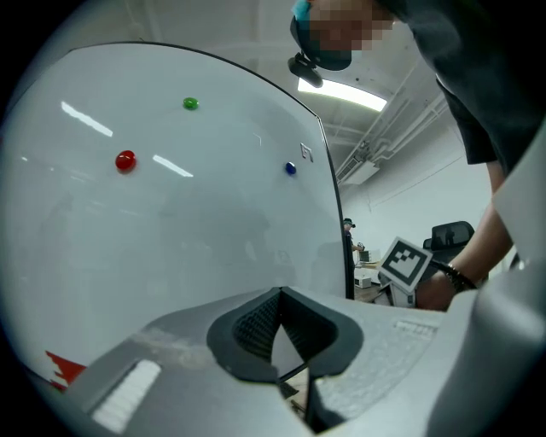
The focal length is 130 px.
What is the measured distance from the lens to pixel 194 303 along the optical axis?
141 mm

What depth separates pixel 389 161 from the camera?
100.06 inches

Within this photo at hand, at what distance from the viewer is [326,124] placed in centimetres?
216.0

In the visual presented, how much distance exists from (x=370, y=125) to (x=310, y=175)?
3055 mm

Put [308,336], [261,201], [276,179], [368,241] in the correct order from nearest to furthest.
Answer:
[308,336], [261,201], [276,179], [368,241]

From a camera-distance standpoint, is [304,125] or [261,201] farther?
[304,125]

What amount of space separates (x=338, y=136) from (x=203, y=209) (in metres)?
3.237

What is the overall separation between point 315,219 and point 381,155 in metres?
3.191

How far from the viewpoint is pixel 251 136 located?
0.799ft

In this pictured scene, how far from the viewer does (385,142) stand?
6.437ft

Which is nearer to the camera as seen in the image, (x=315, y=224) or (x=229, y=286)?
(x=229, y=286)

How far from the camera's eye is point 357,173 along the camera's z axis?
2895mm

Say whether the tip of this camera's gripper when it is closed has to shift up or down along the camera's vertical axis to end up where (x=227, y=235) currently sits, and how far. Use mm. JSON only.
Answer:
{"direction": "up", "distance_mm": 28}

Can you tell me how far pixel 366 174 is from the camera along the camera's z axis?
113.10 inches

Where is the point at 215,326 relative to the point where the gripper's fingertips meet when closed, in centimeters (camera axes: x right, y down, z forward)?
(-3.8, -0.1, -6.1)

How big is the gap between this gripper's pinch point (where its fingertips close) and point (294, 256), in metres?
0.160

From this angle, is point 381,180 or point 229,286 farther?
point 381,180

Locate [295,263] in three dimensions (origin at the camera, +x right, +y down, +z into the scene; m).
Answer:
(0.042, 0.093, 0.263)

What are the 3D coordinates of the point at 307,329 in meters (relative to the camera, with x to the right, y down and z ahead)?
(0.021, 0.072, 0.068)

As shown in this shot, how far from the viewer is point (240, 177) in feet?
0.708

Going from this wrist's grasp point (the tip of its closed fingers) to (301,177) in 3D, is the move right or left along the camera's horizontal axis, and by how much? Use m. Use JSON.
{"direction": "right", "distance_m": 0.058}

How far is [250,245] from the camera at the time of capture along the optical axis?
0.209m

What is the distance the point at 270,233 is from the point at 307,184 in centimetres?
17.7

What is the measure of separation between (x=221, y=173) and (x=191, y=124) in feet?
0.360

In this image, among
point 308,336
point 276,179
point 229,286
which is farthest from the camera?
point 276,179

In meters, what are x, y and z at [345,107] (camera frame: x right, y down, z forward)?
(1.285, -2.058, 1.750)

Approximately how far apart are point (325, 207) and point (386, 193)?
3660mm
